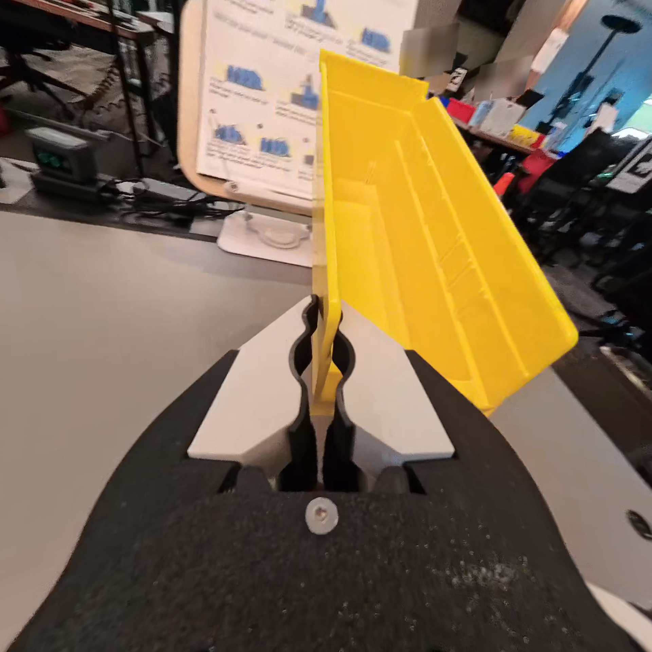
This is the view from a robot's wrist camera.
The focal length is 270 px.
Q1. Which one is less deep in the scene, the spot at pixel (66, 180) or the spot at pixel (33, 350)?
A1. spot at pixel (33, 350)

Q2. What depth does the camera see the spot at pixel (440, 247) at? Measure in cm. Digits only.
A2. 19.7

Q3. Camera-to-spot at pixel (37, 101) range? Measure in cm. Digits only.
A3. 204.6

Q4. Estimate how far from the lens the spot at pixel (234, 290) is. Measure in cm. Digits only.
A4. 44.4

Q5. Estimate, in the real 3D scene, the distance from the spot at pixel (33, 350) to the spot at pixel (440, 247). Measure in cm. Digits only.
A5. 42.2

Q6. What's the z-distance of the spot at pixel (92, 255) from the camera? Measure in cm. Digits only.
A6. 41.1

